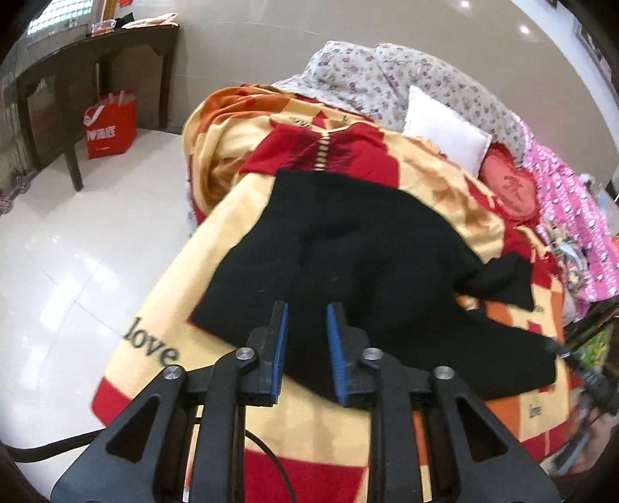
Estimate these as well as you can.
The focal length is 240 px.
(1) How long would a straight line from the floral quilt at column 387, row 77 to the white pillow at column 445, row 128 be?
A. 12.2 inches
B. 5.7 inches
Solution: A. 12.2 inches
(2) Farther one, the floral quilt at column 387, row 77 or the spot at pixel column 344, row 262?
A. the spot at pixel column 344, row 262
B. the floral quilt at column 387, row 77
Solution: B. the floral quilt at column 387, row 77
(3) How distant is the spot at pixel column 262, row 109 from the spot at pixel column 252, row 141?
A. 9.5 inches
B. 17.5 inches
C. 5.2 inches
Solution: C. 5.2 inches
